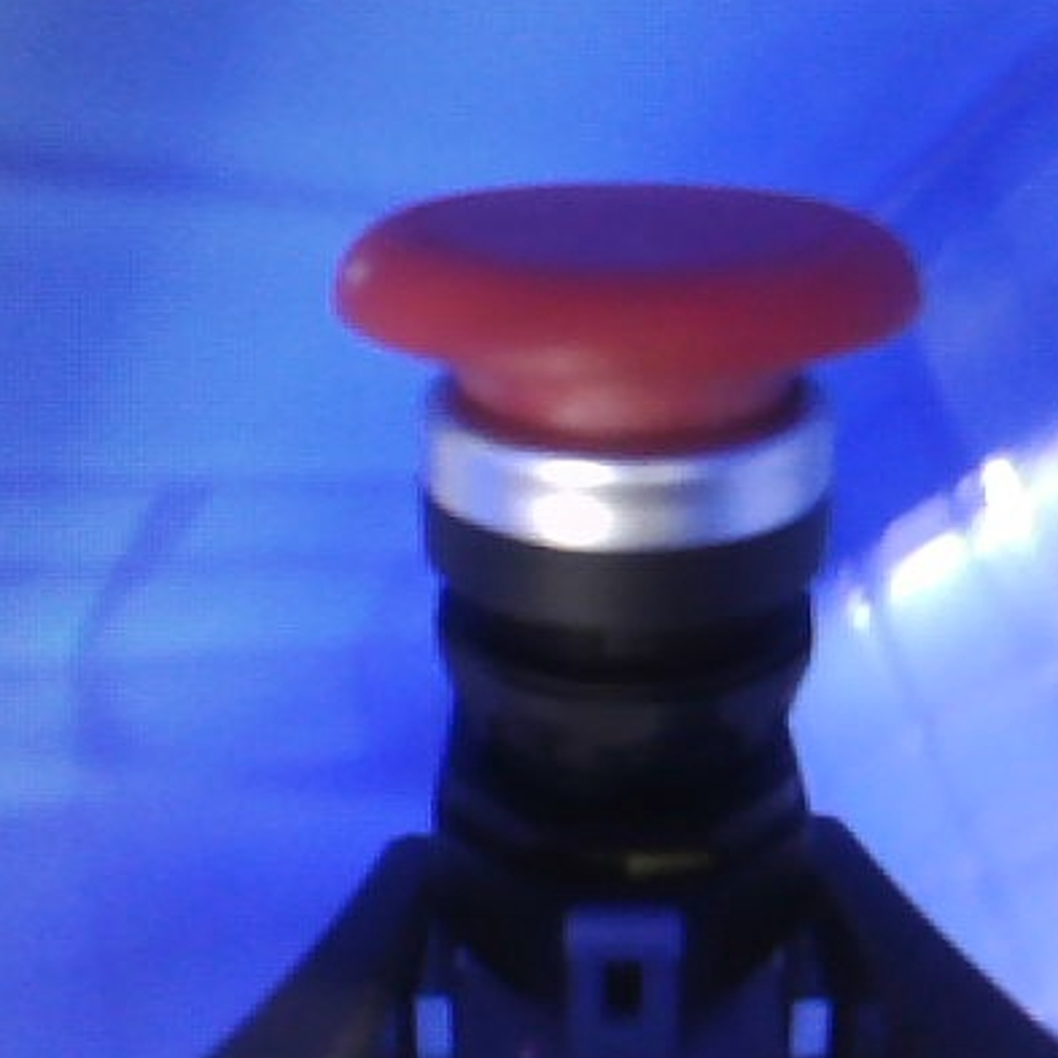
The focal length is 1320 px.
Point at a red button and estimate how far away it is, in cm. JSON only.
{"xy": [620, 319], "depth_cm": 7.7}
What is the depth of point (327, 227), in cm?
15.5
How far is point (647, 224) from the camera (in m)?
0.09
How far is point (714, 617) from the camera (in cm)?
8.6
